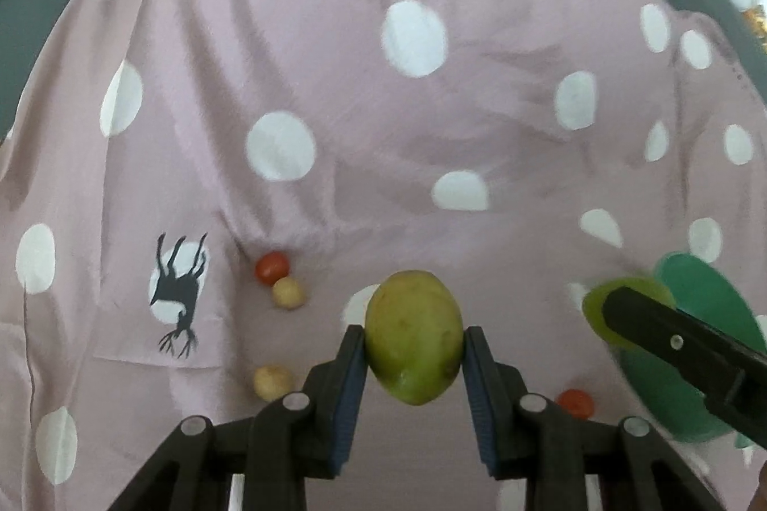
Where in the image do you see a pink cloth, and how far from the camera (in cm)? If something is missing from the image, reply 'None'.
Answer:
[360, 116], 31.6 cm
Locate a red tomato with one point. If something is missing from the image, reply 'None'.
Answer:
[271, 267]
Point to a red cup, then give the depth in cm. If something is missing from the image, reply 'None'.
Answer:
None
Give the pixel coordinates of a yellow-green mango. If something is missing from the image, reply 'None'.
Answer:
[414, 334]
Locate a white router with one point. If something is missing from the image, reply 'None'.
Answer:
None
